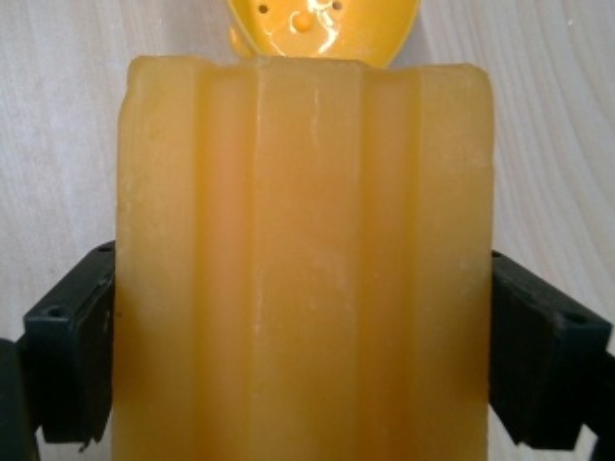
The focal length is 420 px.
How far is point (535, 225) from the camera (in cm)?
20.3
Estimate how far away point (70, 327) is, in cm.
6.3
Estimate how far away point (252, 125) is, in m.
0.071
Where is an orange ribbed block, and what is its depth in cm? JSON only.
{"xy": [304, 260], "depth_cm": 7.1}
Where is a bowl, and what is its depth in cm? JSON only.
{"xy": [321, 29], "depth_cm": 18.6}
